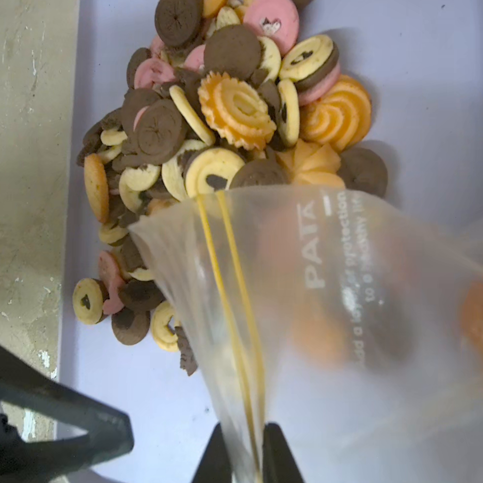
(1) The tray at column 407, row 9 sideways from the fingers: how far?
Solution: 8.1 cm to the right
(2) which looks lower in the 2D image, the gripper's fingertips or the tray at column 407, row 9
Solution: the gripper's fingertips
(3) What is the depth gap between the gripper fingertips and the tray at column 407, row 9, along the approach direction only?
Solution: 14.2 cm
